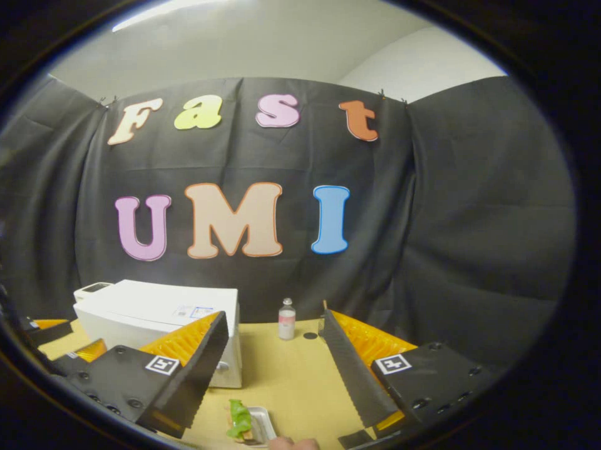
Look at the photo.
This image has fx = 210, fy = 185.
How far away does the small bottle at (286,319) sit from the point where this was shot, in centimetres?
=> 63.4 centimetres
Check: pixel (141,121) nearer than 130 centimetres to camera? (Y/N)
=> Y
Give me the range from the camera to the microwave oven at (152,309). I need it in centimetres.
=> 34.1 centimetres
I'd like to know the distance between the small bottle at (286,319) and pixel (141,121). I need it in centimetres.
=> 118.6 centimetres
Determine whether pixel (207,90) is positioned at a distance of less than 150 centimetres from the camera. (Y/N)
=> Y
